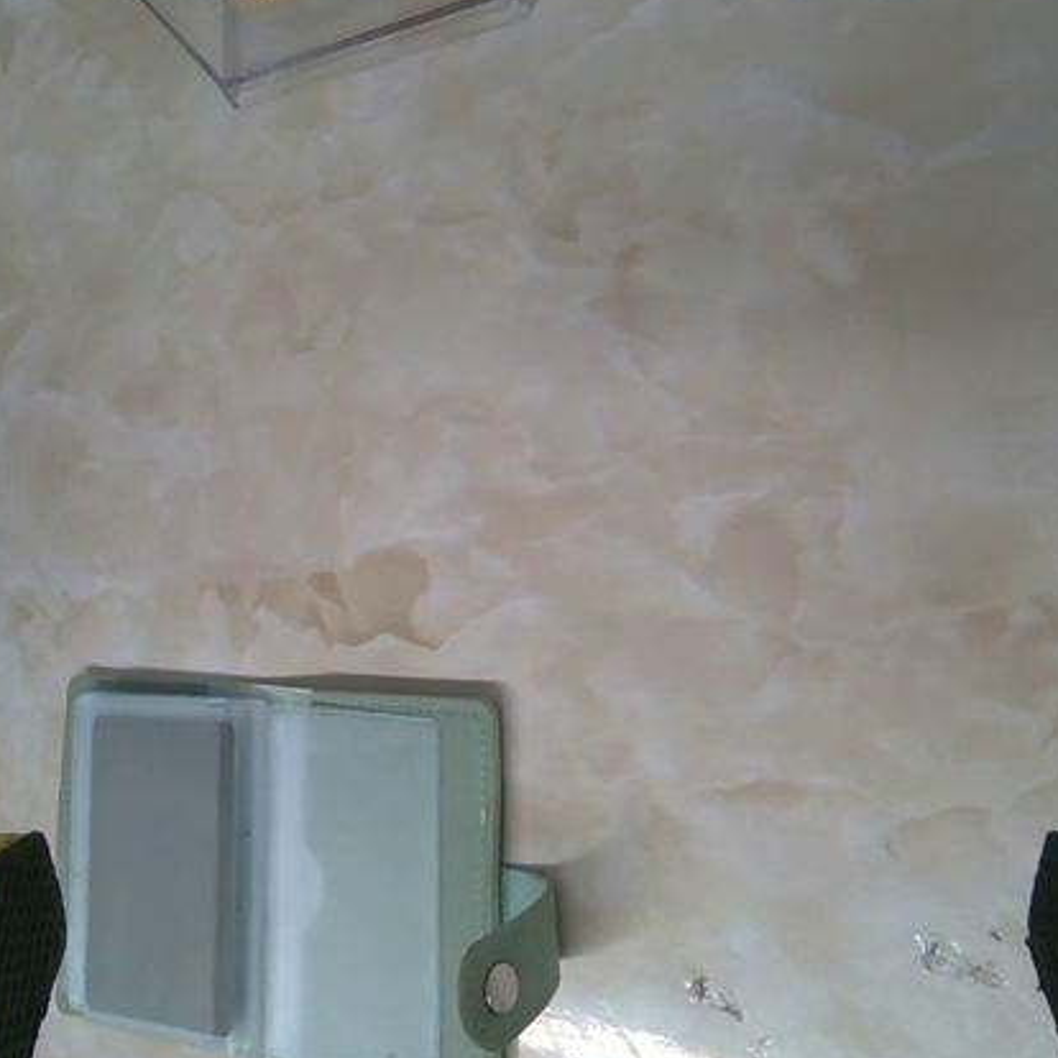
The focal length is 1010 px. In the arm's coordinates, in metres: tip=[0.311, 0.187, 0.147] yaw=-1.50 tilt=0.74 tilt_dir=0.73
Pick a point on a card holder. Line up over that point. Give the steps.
Card holder: at (274, 865)
Spot straight below the gripper: (857, 732)
Offset right in the image ≈ -0.154 m
Offset up in the image ≈ -0.042 m
Image right, in the arm's axes = (cos(yaw), sin(yaw)) = (cos(-1.50), sin(-1.50)) = (0.071, -0.997)
Image up, in the arm's axes = (-sin(yaw), cos(yaw)) = (0.997, 0.071)
Move = offset right × image right + offset up × image up = -0.154 × (0.071, -0.997) + (-0.042) × (0.997, 0.071) = (-0.053, 0.151) m
Goal = tip + move = (0.311, 0.187) + (-0.053, 0.151) = (0.258, 0.338) m
Distance to move = √((-0.053)² + 0.151²) = 0.160 m
Lined up before the move (within 0.02 m)? 0.160 ≥ 0.02, so no
